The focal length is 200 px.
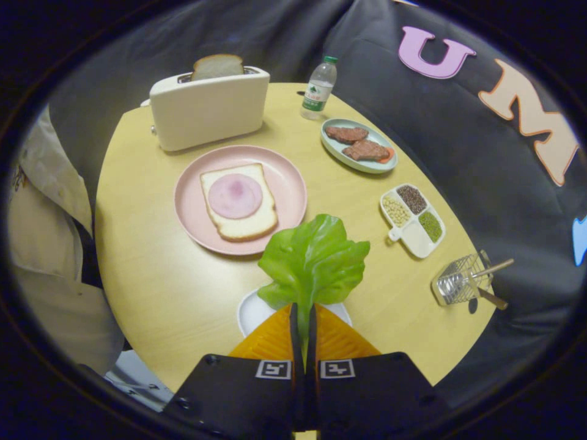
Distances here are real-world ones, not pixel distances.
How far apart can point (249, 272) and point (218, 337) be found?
0.109 metres

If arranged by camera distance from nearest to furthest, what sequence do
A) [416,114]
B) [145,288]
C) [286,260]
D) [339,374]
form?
[339,374], [286,260], [145,288], [416,114]

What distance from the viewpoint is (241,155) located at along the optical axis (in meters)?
0.320

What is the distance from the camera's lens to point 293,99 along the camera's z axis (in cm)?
52.2

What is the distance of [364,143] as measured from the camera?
16.44 inches

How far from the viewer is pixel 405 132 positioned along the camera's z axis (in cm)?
53.4

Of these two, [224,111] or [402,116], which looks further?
[402,116]

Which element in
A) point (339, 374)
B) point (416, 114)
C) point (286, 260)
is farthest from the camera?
point (416, 114)

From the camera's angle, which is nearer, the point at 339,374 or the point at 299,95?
the point at 339,374

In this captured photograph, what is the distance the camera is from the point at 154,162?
307 mm

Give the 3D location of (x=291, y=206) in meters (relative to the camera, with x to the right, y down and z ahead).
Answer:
(-0.003, -0.022, 0.295)

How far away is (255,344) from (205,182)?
10.07 inches

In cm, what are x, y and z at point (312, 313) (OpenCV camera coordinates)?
(1.2, 7.2, 12.2)

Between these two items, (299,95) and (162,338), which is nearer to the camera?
(162,338)

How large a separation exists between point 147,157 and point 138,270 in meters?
0.258

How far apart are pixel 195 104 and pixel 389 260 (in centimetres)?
43.4

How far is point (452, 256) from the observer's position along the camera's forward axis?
0.339 meters

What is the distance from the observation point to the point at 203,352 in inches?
7.09

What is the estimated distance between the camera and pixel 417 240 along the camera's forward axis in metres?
0.321

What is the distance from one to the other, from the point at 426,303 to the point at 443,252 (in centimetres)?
14.4

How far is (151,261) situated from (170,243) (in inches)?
1.76

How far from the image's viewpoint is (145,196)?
0.888 ft

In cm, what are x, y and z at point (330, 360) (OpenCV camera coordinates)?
(1.5, 6.8, 6.4)
